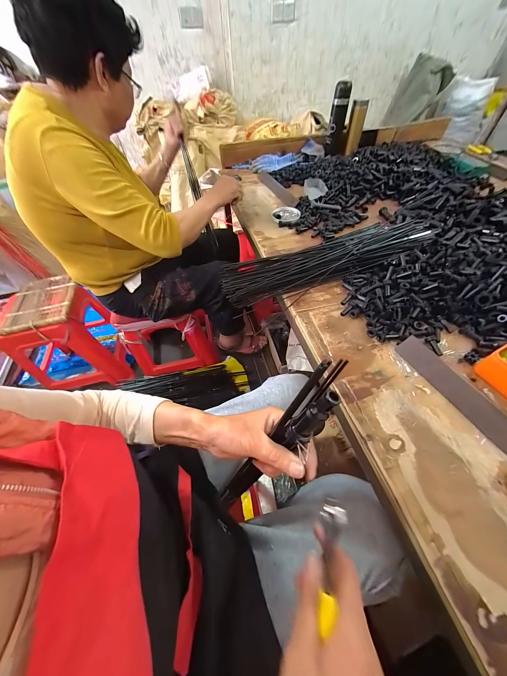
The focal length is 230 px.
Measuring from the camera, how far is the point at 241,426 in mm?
263

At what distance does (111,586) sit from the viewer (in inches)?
6.83

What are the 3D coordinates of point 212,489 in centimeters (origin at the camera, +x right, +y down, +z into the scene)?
(-7.0, 26.2, 39.5)

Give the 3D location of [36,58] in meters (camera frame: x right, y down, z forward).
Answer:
(-0.442, -0.570, 0.466)

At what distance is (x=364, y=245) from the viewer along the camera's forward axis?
21.61 inches

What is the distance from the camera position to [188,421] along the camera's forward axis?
300 mm

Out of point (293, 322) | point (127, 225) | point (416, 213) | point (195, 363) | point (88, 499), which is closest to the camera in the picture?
point (88, 499)

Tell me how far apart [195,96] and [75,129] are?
1915mm

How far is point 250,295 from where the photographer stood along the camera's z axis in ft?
1.66

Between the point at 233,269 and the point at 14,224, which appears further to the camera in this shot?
the point at 14,224

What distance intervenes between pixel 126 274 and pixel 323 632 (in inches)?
31.99

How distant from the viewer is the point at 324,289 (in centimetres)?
52.9

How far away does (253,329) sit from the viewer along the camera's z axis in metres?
1.13

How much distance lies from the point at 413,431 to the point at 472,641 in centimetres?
19.6

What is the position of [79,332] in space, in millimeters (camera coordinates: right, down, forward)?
(-721, -24, 949)

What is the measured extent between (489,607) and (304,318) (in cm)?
42.0

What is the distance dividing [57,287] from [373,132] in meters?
1.52

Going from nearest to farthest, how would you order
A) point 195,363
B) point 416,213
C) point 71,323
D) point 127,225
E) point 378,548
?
point 378,548 < point 127,225 < point 416,213 < point 71,323 < point 195,363

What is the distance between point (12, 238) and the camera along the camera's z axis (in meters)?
1.26

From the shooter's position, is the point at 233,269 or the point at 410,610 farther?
the point at 410,610

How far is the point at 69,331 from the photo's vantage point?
91.5cm

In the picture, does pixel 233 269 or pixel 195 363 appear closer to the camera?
pixel 233 269

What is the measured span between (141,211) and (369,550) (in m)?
0.75
